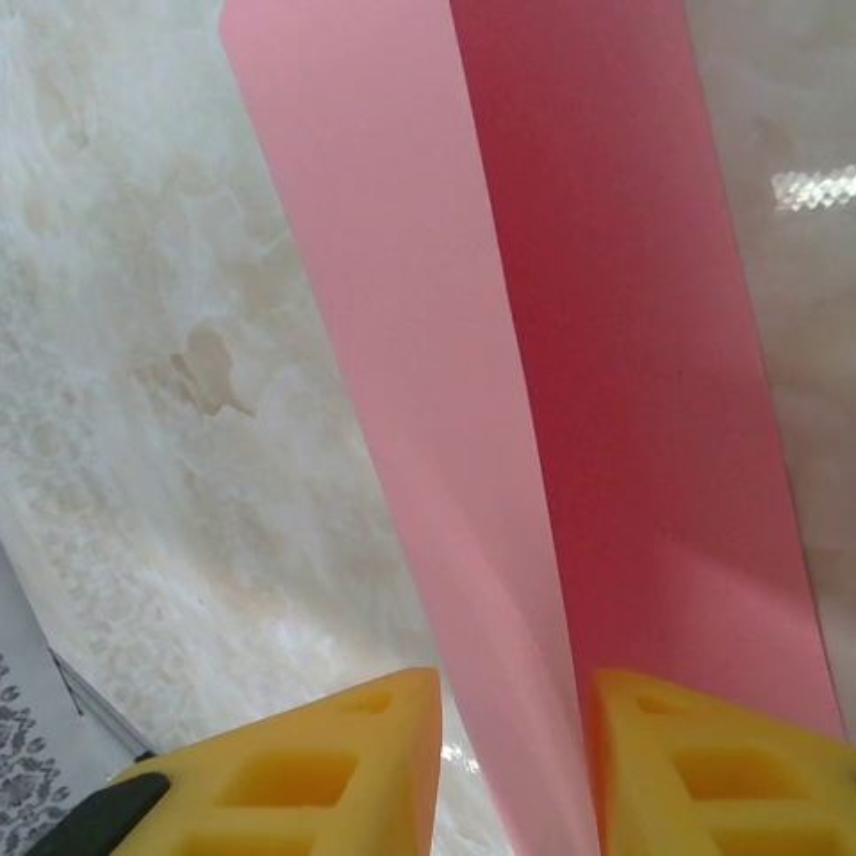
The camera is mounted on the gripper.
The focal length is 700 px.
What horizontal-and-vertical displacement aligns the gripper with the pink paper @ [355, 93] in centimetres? You'd go 2.7 centimeters to the left and 7.3 centimeters up.
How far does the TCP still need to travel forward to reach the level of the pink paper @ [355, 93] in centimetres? Approx. 6.2 centimeters.
